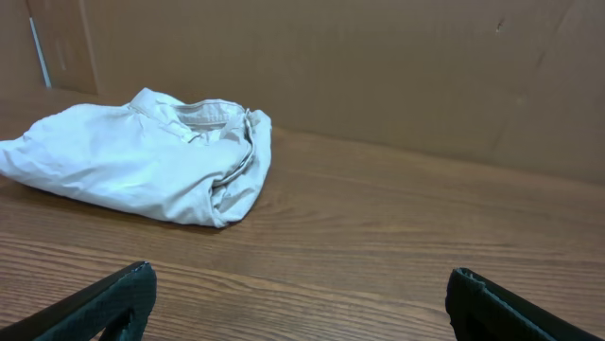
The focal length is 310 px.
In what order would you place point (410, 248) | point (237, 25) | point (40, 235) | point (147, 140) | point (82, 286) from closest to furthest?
point (82, 286)
point (40, 235)
point (410, 248)
point (147, 140)
point (237, 25)

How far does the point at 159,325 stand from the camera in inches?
9.54

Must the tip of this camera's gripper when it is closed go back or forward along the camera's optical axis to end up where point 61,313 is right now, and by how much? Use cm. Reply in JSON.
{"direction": "back", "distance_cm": 3.3}

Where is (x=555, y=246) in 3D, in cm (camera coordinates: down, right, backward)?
(10.5, 35.2, -42.5)

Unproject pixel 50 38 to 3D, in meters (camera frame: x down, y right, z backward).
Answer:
(-0.246, -0.469, -0.563)

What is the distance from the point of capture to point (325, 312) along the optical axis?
27.8 cm

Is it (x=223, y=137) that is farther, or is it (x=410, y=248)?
(x=223, y=137)

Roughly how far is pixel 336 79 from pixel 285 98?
0.102 meters

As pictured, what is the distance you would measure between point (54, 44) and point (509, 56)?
0.833 metres

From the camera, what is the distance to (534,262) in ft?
1.270

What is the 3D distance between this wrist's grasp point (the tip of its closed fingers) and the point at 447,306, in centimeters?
4.7

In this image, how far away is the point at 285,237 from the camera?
0.354 metres

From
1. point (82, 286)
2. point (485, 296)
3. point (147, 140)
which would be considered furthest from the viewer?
point (147, 140)

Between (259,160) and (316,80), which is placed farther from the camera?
(316,80)

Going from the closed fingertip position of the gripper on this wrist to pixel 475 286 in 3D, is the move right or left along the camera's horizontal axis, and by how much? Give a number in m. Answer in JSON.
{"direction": "right", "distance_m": 0.047}

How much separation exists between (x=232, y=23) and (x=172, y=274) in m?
0.430

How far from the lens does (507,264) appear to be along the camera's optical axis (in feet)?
1.235

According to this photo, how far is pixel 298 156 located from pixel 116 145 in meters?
0.271

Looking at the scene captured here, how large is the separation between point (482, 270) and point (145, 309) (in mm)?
382

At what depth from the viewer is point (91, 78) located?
0.595 metres

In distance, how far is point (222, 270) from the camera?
298mm

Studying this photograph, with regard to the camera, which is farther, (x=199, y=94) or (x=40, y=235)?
(x=199, y=94)

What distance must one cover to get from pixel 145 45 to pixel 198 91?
0.120 metres

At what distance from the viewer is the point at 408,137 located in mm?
622

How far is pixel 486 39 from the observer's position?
0.524 m

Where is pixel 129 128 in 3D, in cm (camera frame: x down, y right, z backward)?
(-5.8, -23.3, -40.9)

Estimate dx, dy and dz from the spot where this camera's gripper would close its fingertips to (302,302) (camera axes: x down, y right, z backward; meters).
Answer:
(0.087, -0.001, -0.188)
